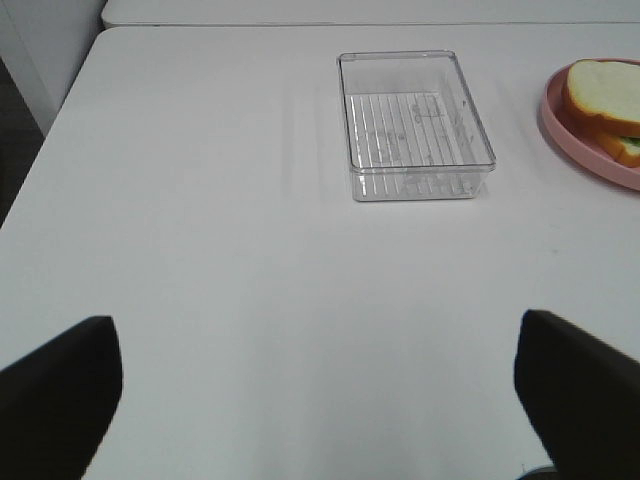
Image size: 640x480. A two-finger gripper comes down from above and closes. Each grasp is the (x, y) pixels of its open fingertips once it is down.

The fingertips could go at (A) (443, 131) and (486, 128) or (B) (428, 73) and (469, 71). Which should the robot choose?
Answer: A

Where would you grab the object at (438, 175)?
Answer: [[440, 123], [486, 122]]

